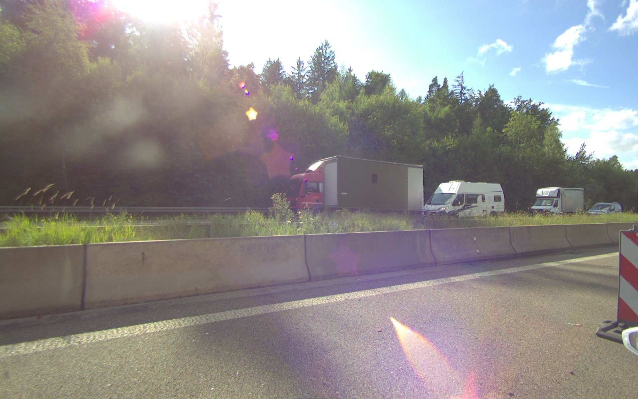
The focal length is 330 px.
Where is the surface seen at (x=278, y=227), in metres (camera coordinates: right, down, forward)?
(-0.86, 0.50, 6.59)

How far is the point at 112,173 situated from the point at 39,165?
7163 millimetres

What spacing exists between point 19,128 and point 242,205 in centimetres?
1399

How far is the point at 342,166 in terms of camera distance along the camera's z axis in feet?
69.0

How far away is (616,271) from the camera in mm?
4037

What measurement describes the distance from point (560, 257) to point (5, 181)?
3017cm

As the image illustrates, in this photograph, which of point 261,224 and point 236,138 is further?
point 236,138

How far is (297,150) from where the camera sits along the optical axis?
1171 inches

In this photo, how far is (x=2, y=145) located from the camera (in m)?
20.7

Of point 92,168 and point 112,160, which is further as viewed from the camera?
point 112,160

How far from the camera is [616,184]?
69040mm

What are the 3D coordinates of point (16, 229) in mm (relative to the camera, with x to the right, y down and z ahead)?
(-4321, 380, 4632)

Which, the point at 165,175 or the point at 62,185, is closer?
the point at 62,185

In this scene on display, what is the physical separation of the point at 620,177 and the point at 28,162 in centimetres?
9635

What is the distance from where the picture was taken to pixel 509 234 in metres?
10.0

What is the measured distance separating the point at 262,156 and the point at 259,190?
287 cm

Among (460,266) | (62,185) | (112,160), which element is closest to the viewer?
(460,266)

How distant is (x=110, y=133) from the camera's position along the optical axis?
72.5 feet

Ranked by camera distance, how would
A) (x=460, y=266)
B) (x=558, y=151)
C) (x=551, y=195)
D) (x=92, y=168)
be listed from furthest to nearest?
(x=558, y=151), (x=551, y=195), (x=92, y=168), (x=460, y=266)

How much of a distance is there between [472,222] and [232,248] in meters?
7.47

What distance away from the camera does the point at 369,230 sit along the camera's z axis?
7.29 metres

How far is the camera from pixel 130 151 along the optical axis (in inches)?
913

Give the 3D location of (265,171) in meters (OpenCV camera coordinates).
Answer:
(-4.81, -2.52, 28.44)
